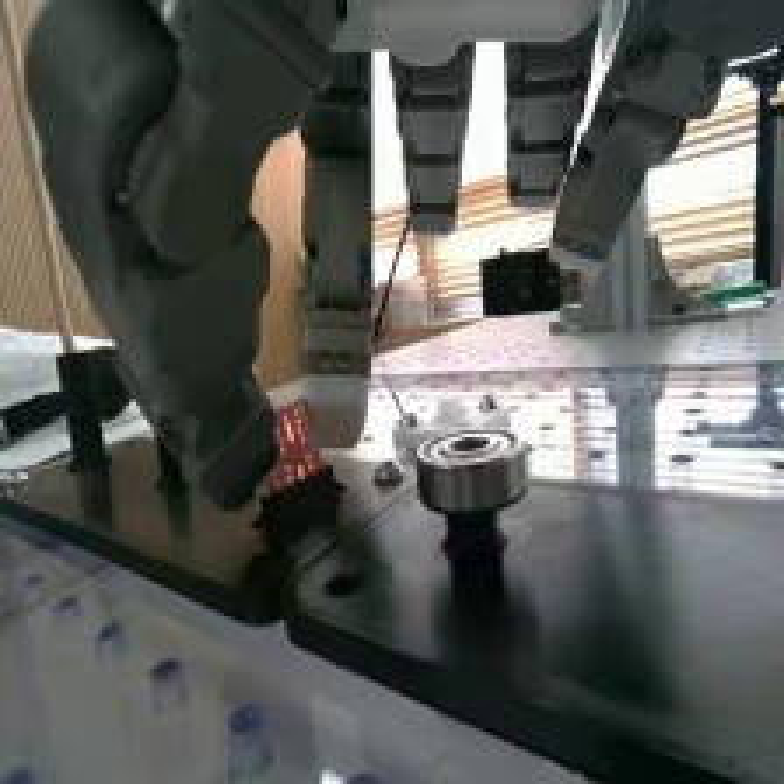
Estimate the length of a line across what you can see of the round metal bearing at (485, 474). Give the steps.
Physical size ≈ 2.2 cm
Opposite edges: (418, 474), (526, 474)
Size in pixels = 526 − 418 = 108 px
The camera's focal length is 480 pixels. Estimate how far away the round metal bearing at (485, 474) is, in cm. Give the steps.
Depth = focal length × physical size ÷ size in pixels = 480 × 2.2 ÷ 108 = 9.8 cm
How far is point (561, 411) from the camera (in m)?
0.220
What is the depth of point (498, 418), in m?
0.200
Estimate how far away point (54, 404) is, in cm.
83.6
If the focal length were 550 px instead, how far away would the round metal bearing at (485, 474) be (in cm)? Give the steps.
Depth = focal length × physical size ÷ size in pixels = 550 × 2.2 ÷ 108 = 11.2 cm
